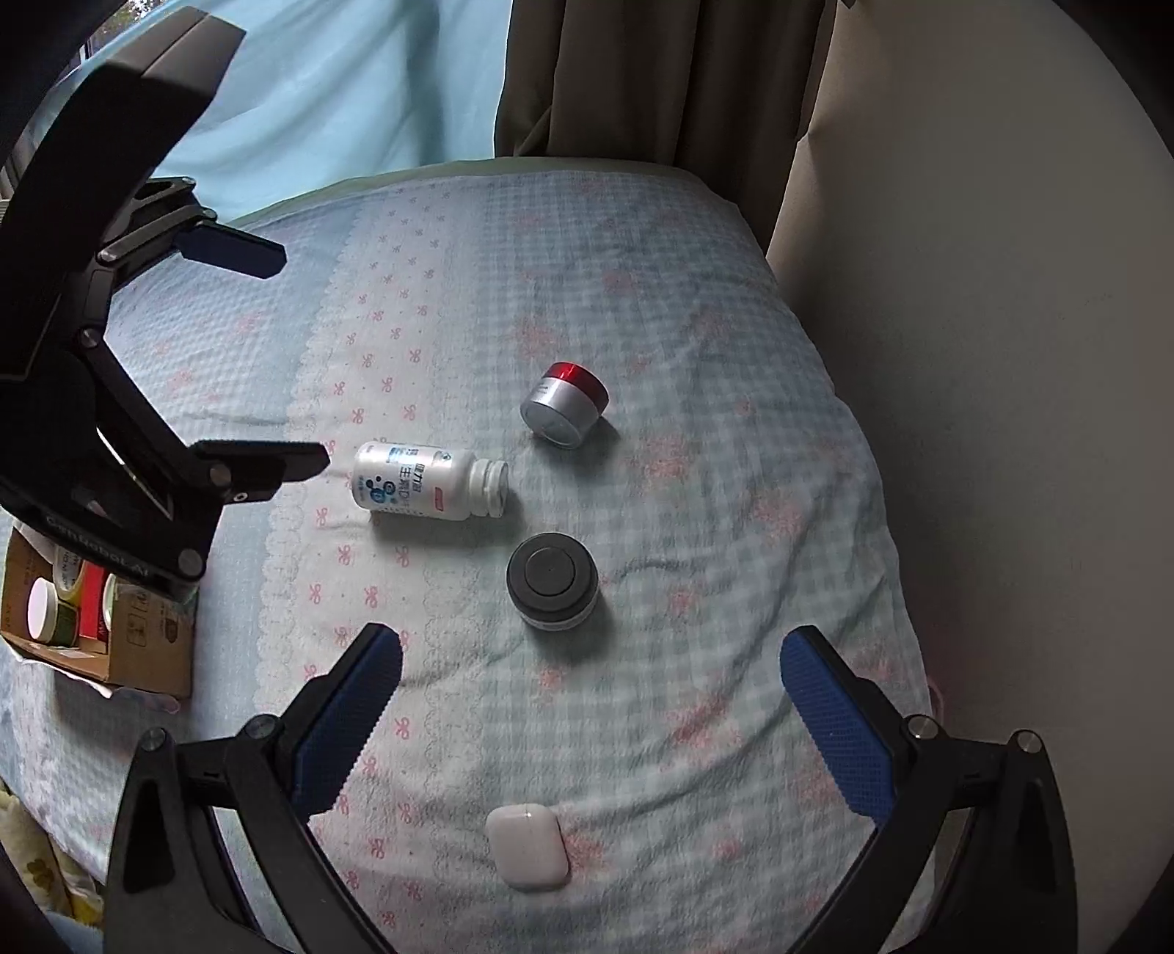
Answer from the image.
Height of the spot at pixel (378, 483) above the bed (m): 0.038
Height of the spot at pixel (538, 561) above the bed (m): 0.039
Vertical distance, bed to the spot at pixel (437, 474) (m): 0.041
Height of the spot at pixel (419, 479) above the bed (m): 0.040
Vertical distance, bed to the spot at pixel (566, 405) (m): 0.041
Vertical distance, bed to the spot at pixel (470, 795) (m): 0.000
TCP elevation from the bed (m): 0.159
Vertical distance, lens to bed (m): 0.292
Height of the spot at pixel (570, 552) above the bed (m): 0.039
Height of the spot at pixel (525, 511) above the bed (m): 0.000
